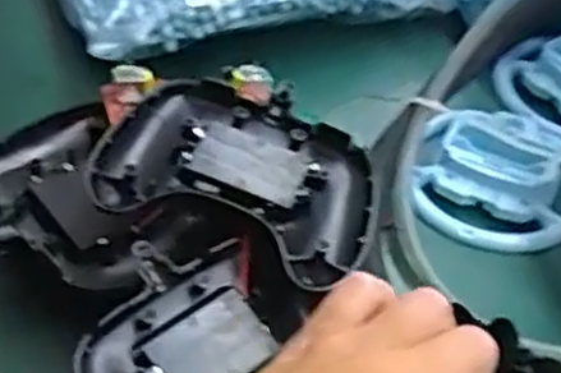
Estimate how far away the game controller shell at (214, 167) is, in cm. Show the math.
Opposite edges: (105, 130), (367, 237)
Real size: about 13.0 cm
Apparent size = sqrt((367 - 105)^2 + (237 - 130)^2) = 283 px
Focal length: about 920 px
Depth = focal length * real size / apparent size = 920 * 13.0 / 283 = 42.3 cm
